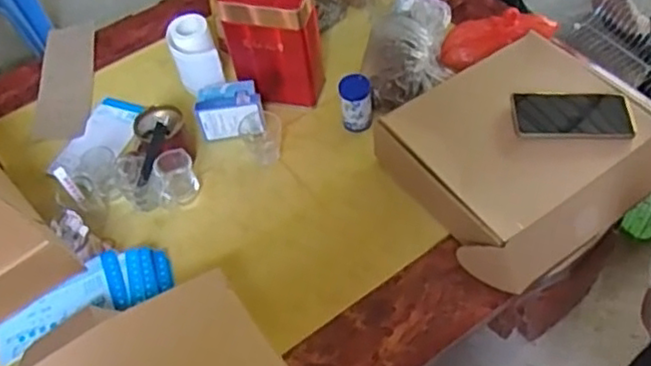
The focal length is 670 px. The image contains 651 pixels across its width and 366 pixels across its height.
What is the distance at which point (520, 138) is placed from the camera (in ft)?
2.993

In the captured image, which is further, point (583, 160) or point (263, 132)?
point (263, 132)

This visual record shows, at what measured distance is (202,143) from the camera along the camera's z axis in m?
1.071

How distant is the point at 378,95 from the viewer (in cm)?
105.0

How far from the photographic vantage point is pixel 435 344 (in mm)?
850

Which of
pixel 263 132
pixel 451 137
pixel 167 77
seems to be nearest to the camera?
pixel 451 137

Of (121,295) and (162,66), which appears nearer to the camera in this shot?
(121,295)

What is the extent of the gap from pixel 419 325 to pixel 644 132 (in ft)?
1.341

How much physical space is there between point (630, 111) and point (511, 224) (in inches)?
9.95

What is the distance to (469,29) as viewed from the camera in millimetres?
1115

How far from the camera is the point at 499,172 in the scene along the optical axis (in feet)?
2.906

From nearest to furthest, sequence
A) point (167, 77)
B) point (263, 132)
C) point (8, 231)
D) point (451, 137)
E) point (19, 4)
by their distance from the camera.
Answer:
point (8, 231), point (451, 137), point (263, 132), point (167, 77), point (19, 4)

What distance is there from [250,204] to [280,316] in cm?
19.1

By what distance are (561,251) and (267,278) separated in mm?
398

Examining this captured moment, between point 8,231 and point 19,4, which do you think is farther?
point 19,4

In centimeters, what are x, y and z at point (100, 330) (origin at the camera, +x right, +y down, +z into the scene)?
(-24.8, 16.3, 75.2)

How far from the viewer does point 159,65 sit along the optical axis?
119.8 cm

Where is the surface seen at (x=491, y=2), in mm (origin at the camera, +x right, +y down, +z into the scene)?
(309, -336, 1219)

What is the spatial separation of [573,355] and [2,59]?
5.636 ft

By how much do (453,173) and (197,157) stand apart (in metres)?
0.412

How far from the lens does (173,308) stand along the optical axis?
758 millimetres

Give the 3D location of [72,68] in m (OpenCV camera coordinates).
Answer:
(-0.447, -0.203, 1.190)

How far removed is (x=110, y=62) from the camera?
1.210 m
